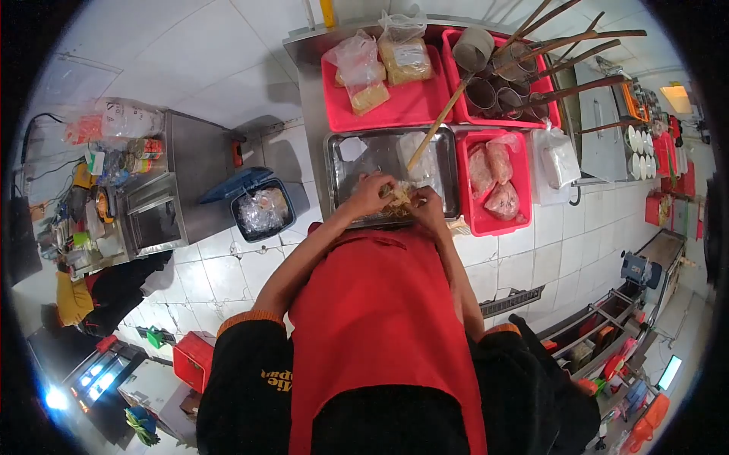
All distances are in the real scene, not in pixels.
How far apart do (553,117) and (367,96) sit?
60.8cm

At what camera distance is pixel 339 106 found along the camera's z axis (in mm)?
614

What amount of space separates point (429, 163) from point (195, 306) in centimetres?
228.6

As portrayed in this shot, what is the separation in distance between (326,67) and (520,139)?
0.62 m

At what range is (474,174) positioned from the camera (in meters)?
0.63

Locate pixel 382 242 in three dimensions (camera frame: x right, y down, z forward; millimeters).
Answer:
(33, 21, 474)

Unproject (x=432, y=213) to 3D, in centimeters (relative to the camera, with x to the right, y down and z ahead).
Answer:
(15.9, -4.6, 54.3)

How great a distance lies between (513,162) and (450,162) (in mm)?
220

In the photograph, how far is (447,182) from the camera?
0.67 metres

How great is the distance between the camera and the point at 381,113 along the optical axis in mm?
638

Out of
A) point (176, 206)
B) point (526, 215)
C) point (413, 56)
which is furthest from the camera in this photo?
point (176, 206)

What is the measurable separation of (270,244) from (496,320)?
2.02 meters

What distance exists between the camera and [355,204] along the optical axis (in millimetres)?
542

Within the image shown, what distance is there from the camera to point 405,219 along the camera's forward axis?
702 mm

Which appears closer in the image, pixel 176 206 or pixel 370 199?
pixel 370 199

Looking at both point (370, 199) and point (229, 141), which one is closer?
point (370, 199)

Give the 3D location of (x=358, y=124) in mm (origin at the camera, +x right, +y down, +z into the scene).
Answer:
(-23, -322, 645)

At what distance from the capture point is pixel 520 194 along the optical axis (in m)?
0.62

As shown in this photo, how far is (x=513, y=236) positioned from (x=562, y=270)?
0.88 meters

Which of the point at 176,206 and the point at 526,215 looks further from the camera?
the point at 176,206

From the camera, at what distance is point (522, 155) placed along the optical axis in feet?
1.86

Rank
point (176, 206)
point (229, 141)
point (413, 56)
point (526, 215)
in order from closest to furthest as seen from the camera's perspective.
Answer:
1. point (413, 56)
2. point (526, 215)
3. point (176, 206)
4. point (229, 141)

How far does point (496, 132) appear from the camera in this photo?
1.839 feet
